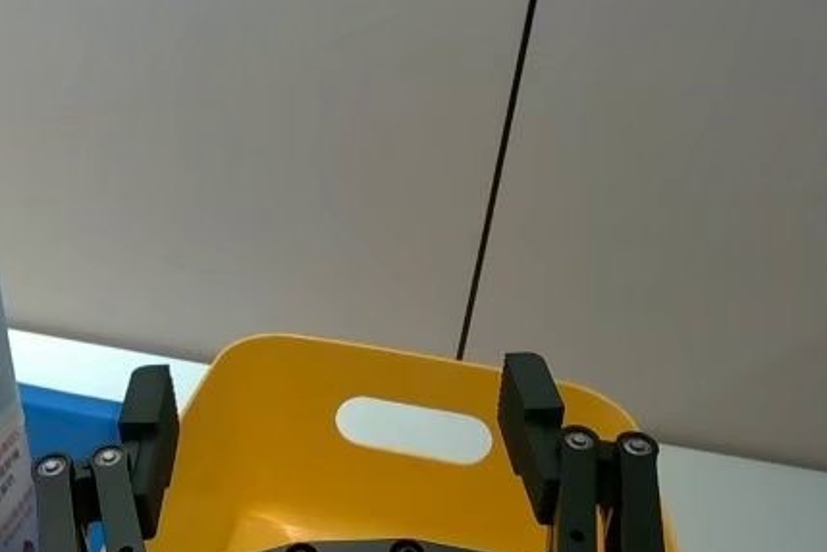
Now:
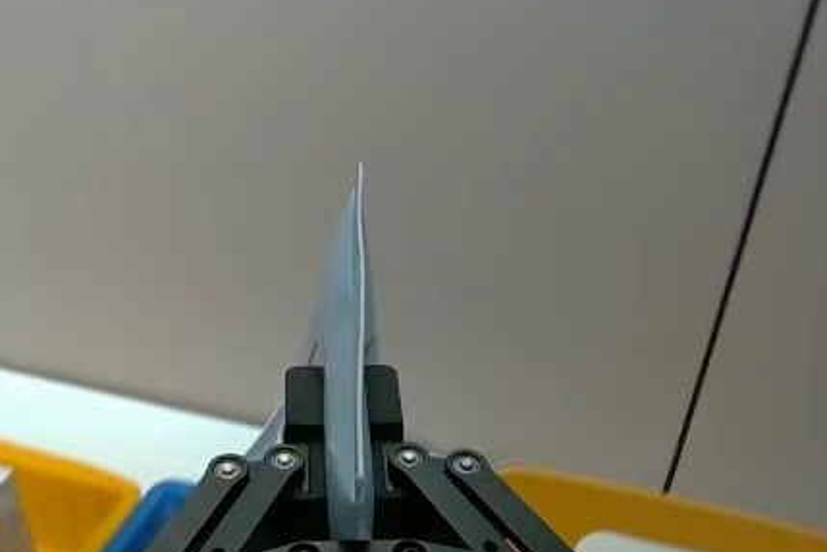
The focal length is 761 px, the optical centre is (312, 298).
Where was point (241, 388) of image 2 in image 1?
[24, 296]
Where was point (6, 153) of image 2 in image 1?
out of view
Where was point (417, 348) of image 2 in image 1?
[198, 243]
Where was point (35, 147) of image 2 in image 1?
out of view
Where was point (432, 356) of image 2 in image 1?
[214, 251]
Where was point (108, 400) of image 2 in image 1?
out of view
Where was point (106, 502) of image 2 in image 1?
out of view
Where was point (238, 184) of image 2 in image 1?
out of view
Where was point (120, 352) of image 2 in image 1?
out of view
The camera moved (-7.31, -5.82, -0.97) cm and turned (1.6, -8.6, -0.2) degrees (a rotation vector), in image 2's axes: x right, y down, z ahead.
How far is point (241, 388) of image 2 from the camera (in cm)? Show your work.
In image 1: (24, 296)
Lens distortion: small
Corrected for the turn = (24, 296) rotated by (-1.6, 8.6, 0.2) degrees = (148, 316)
Parallax in x = 148 - 241 = -93 px
Pixels from centre = 148 - 312 = -164 px
Depth = (focal length × move right - pixels from centre × move ahead) / parallax = (761 × (-7.31) - (-164) × (-0.97)) / (-93) = (-5562.91 - 159.08) / (-93) = -5721.99 / (-93) = 61.5 cm
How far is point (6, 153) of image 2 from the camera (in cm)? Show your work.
In image 1: out of view, so can't triangulate
Depth ≈ 56.0 cm
